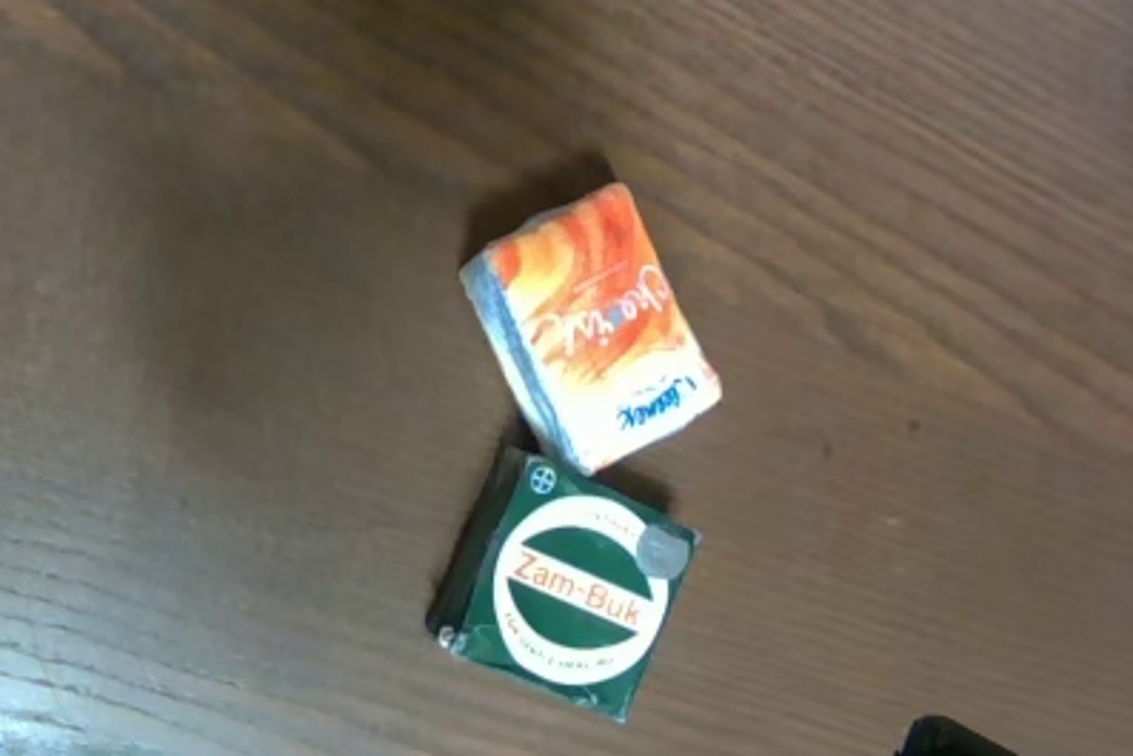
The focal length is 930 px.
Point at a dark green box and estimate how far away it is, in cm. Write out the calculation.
Location: (575, 557)
Edge pixels: (463, 541), (664, 624)
Apparent size = √((664 − 463)² + (624 − 541)²) = 217 px
Physical size ≈ 6.6 cm
Distance from the camera = focal length × physical size ÷ apparent size = 930 × 6.6 ÷ 217 = 28.3 cm
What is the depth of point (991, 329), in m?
0.34
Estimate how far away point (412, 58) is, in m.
0.28
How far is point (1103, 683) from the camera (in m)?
0.36
